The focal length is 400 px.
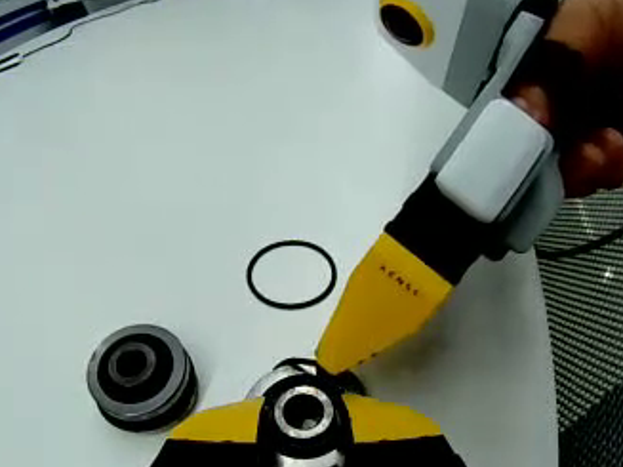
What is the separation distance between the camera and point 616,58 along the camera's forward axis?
0.336 ft

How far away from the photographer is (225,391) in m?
0.151

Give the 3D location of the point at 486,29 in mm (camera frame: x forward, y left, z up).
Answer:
(118, -62, 70)

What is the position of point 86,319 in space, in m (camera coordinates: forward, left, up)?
(0.176, 0.111, -0.044)

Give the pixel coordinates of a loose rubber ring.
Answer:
[294,275]

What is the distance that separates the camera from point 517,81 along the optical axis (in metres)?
0.108

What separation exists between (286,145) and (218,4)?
75.9 cm

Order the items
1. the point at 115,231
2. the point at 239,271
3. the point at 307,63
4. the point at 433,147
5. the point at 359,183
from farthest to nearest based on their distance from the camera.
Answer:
the point at 307,63
the point at 433,147
the point at 359,183
the point at 115,231
the point at 239,271

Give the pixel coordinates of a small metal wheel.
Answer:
(305, 422)

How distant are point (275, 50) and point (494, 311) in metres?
0.441

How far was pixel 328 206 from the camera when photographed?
23.7cm

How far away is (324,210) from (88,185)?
0.580 ft

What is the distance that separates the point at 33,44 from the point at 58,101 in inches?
26.77

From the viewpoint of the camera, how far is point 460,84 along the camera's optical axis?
144 millimetres

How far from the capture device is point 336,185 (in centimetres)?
25.3

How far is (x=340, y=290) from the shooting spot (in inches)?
7.48

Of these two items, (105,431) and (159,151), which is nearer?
(105,431)

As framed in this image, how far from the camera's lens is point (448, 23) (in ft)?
0.401

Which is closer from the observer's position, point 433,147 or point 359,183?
point 359,183
